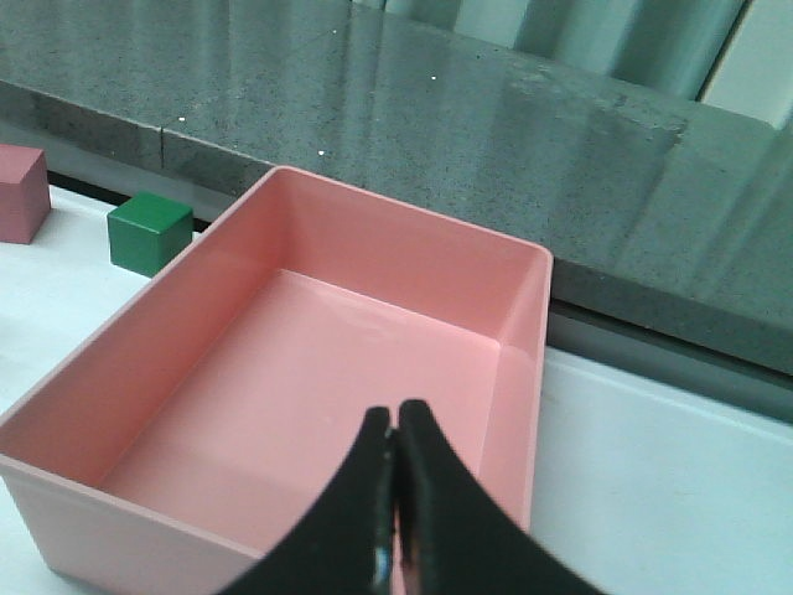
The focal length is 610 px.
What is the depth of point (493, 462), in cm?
39.1
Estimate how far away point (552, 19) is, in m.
1.069
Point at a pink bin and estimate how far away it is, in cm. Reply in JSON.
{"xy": [182, 439], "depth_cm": 39.3}
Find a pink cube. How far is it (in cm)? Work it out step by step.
Position in the image: (26, 207)
Endpoints: (25, 148), (25, 243)
Apparent span = 243 - 148 = 95 px
Real span: about 8.0 cm
Depth = focal length * real span / apparent span = 610 * 8.0 / 95 = 51.4 cm
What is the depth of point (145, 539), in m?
0.264
